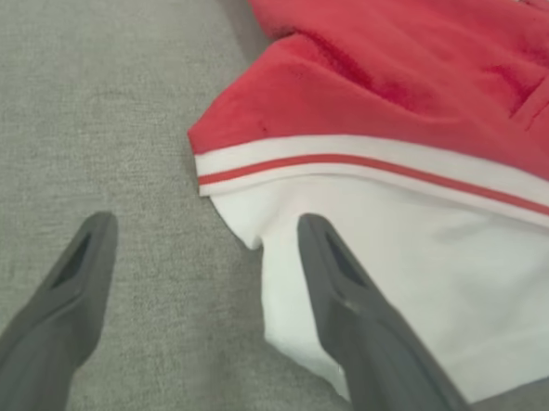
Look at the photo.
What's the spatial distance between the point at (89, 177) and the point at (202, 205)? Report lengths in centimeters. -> about 4.7 centimeters
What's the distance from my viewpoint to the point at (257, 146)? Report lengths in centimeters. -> about 18.0 centimeters
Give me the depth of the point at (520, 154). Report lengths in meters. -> about 0.182 meters
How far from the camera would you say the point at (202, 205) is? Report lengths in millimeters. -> about 179 millimeters
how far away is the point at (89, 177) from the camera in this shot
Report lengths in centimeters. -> about 17.2 centimeters
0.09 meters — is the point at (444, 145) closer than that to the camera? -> no
